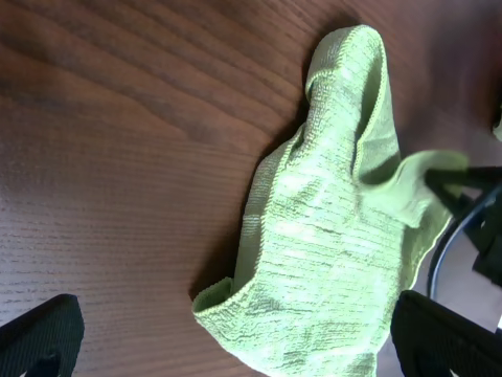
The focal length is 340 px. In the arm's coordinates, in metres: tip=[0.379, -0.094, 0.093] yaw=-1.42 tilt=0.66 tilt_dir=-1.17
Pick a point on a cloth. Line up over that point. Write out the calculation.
Cloth: pixel (333, 241)
Spot straight below the gripper: (108, 204)
Gap right in the image ≈ 0.179 m
Gap up in the image ≈ -0.067 m
Image right, in the arm's axes = (cos(yaw), sin(yaw)) = (cos(-1.42), sin(-1.42)) = (0.150, -0.989)
Image up, in the arm's axes = (-sin(yaw), cos(yaw)) = (0.989, 0.150)
Move = gap right * image right + gap up * image up = 0.179 * (0.150, -0.989) + (-0.067) * (0.989, 0.150) = (-0.039, -0.187) m
New position = tip + move = (0.379, -0.094) + (-0.039, -0.187) = (0.340, -0.281) m
Distance to move = sqrt((-0.039)^2 + (-0.187)^2) = 0.191 m
Lined up to begin with (within 0.02 m)? 0.191 >= 0.02, so no
